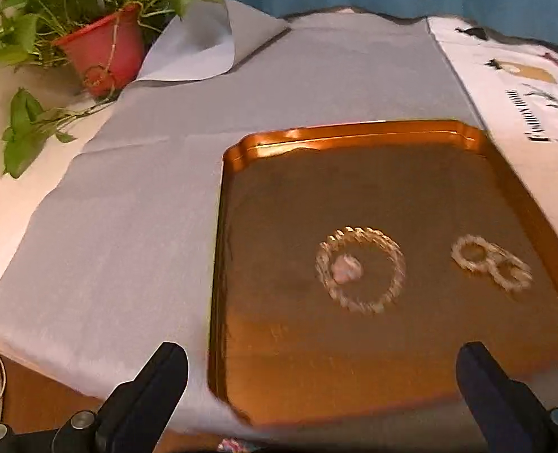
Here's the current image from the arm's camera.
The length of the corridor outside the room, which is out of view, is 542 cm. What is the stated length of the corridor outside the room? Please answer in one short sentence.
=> The stated length of the corridor is 542 cm.
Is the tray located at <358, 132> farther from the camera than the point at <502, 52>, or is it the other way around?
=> point at <502, 52>
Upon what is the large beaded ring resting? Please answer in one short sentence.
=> The large beaded ring is resting on the tray.
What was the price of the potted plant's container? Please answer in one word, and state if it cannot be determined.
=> Unknown
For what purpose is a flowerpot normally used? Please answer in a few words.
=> Holding and growing plants
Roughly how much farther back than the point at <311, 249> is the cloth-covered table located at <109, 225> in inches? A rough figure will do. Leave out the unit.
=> 2
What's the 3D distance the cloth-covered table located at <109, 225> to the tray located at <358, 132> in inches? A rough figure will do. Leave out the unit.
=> 10
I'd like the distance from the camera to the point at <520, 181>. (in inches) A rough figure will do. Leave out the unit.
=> 9
